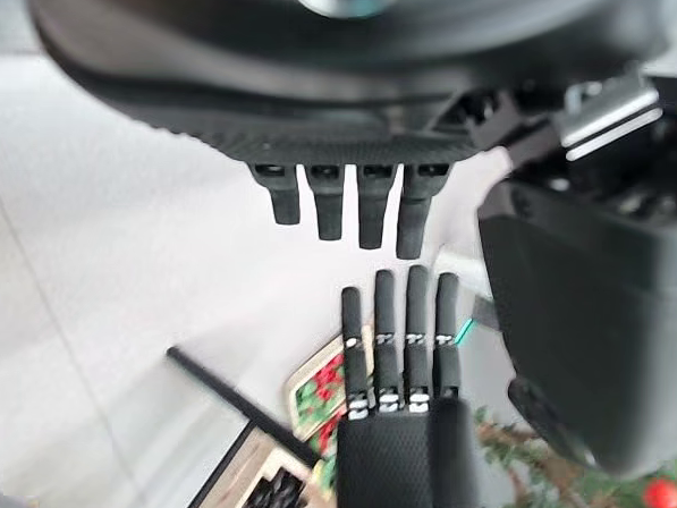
The surface at <280, 370> has a depth from the camera of 125 cm.
From the surface at <116, 68> to the surface at <405, 39> it is 4 cm.
Looking at the surface at <116, 68> and the surface at <225, 201>, what sits nearer the lens is the surface at <116, 68>.
